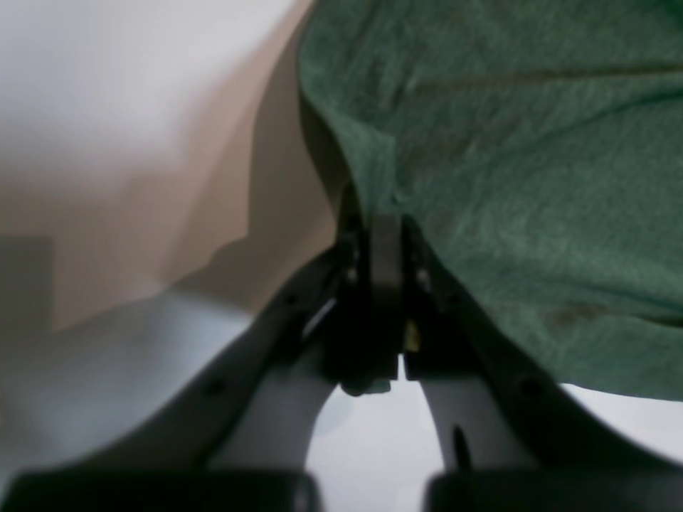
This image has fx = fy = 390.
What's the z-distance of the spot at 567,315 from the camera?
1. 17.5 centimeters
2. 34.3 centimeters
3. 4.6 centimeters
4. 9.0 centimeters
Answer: 1.
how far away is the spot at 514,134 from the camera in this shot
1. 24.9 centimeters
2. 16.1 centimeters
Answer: 2.
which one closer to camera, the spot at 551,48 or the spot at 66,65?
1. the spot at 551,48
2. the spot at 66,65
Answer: 2.
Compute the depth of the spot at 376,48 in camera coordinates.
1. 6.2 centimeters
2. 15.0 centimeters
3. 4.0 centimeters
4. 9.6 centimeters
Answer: 2.
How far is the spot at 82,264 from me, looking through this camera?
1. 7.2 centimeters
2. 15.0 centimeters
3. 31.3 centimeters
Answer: 2.
